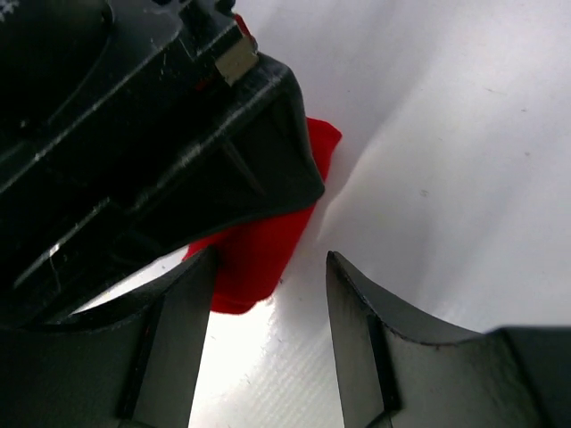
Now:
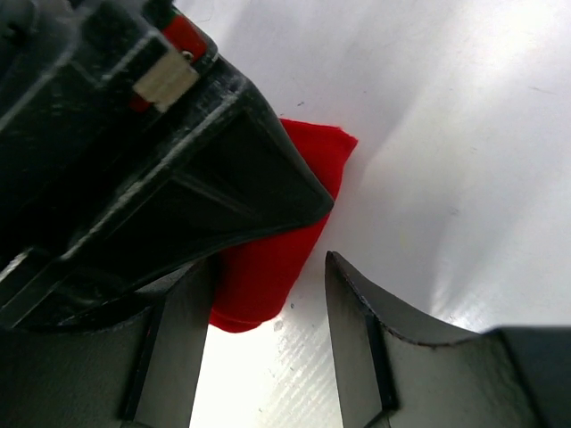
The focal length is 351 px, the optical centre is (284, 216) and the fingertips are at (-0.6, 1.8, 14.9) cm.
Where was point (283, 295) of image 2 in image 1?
[276, 277]
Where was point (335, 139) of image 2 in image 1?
[325, 132]
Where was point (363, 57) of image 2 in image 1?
[349, 61]
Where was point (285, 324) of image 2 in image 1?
[276, 298]
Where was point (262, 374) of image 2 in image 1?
[254, 349]
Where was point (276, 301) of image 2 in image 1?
[269, 282]
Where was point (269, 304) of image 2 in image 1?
[264, 285]
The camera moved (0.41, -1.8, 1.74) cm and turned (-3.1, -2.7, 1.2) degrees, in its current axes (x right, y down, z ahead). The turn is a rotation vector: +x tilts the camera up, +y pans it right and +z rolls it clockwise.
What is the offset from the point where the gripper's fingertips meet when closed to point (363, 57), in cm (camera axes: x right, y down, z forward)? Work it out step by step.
Match in image 1: (349, 61)
Lens distortion: small
With the camera's turn undone = (349, 61) rotated by (3.1, 2.7, -1.2) degrees = (365, 34)
Parallax in y = 34 - 57 = -23 px
Pixels from centre = 34 - 216 = -182 px
Depth = (focal length * move down - pixels from centre * move ahead) / parallax = (351 * (-1.8) - (-182) * 1.74) / (-23) = (-631.8 - (-316.68)) / (-23) = -315.12 / (-23) = 13.7 cm
Right of the camera = (x - centre x) * depth / focal length = (363 - 284) * 13.7 / 351 = 3.1 cm
Down from the camera = (y - centre y) * depth / focal length = (57 - 216) * 13.7 / 351 = -6.2 cm
Offset = (right, down, depth) - fingertips = (3.1, -6.2, 13.7) - (-0.6, 1.8, 14.9) = (3.7, -8.0, -1.2) cm
Would closing now pinch that exact spot? no
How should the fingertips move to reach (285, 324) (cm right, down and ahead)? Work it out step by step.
Match in image 1: (276, 298)
Lens distortion: small
With the camera's turn undone = (276, 298) rotated by (3.1, 2.7, -1.2) degrees = (294, 278)
Parallax in y = 278 - 324 = -46 px
Pixels from centre = 278 - 216 = 62 px
Depth = (focal length * move down - pixels from centre * move ahead) / parallax = (351 * (-1.8) - 62 * 1.74) / (-46) = (-631.8 - 107.88) / (-46) = -739.68 / (-46) = 16.1 cm
Right of the camera = (x - centre x) * depth / focal length = (285 - 284) * 16.1 / 351 = 0.0 cm
Down from the camera = (y - centre y) * depth / focal length = (324 - 216) * 16.1 / 351 = 5.0 cm
Offset = (right, down, depth) - fingertips = (0.0, 5.0, 16.1) - (-0.6, 1.8, 14.9) = (0.6, 3.2, 1.2) cm
Would closing now pinch that exact spot? no
